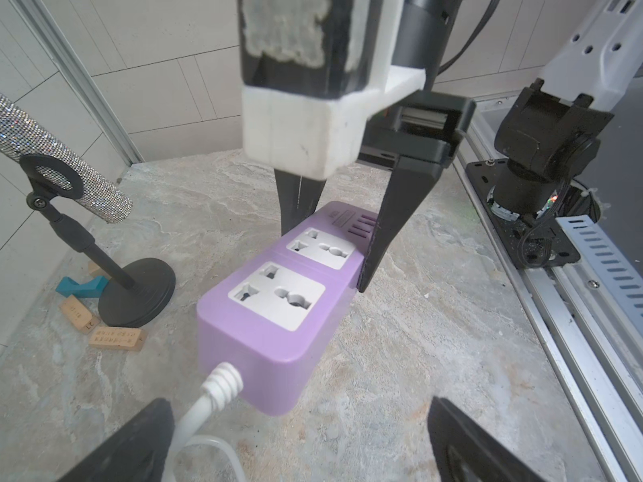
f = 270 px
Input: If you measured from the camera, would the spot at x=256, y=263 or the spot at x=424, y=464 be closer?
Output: The spot at x=256, y=263.
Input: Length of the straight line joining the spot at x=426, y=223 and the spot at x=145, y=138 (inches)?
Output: 26 inches.
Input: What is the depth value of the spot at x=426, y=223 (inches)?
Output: 17 inches.
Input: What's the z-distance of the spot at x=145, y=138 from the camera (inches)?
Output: 26 inches.
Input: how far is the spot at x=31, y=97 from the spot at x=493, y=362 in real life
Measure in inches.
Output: 32 inches.
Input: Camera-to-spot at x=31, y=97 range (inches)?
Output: 18 inches.
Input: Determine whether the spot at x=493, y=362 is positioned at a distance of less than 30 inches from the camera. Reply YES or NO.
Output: YES.
